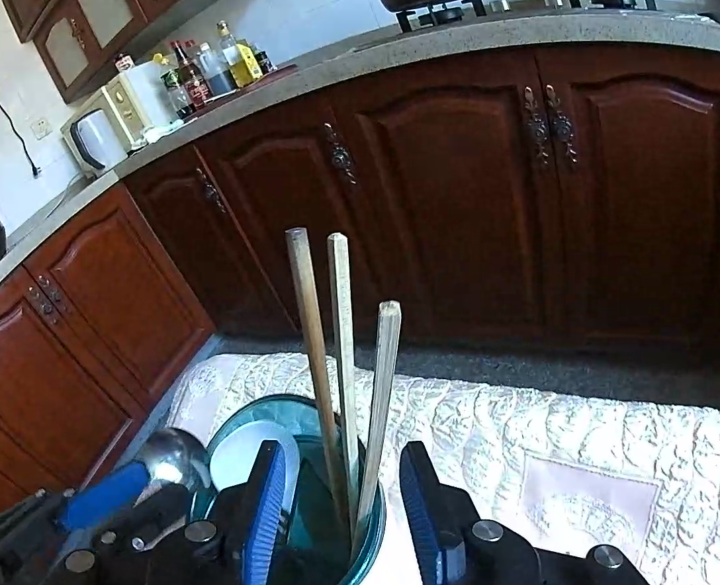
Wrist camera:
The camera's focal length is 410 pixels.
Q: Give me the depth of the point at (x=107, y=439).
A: about 101.4 centimetres
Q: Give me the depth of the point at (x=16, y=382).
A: about 78.2 centimetres
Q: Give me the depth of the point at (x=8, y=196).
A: about 110.2 centimetres
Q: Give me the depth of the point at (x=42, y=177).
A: about 123.3 centimetres
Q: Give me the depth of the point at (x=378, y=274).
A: about 96.0 centimetres
